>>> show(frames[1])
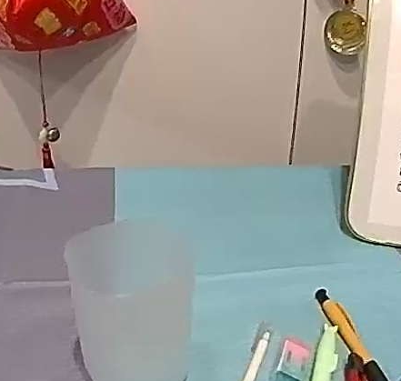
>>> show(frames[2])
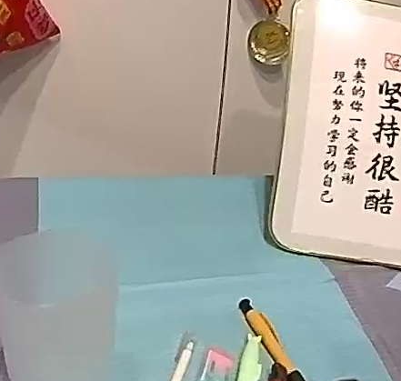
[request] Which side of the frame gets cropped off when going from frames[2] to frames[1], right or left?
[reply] Right
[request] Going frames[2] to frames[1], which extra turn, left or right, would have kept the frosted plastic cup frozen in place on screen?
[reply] Right
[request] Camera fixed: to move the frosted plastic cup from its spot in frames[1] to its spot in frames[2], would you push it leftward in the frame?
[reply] Yes
